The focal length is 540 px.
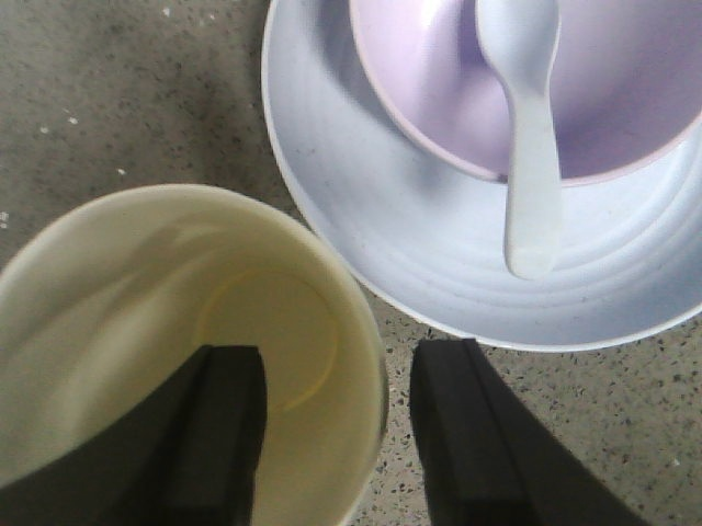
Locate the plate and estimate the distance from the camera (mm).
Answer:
[439,264], 233 mm

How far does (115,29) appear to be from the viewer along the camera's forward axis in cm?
25.7

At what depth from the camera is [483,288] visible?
0.753 feet

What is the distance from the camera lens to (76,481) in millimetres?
66

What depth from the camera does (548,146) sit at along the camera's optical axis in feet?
0.583

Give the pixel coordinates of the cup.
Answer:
(188, 351)

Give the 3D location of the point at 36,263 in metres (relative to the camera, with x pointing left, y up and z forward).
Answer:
(0.061, -0.004, 0.111)

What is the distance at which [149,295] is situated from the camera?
0.527 ft

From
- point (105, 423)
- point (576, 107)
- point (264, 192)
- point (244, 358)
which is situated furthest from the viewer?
point (264, 192)

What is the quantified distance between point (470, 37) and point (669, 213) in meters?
0.114

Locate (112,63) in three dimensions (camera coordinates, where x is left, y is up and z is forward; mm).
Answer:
(106, 85, 256)

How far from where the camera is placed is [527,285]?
0.760 feet

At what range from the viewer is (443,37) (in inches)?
9.40

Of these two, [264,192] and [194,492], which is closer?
[194,492]

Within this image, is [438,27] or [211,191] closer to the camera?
[211,191]

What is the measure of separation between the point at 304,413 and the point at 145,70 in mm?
177

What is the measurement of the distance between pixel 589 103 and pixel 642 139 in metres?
0.037

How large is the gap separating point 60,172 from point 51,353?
144mm

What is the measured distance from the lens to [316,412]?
164mm
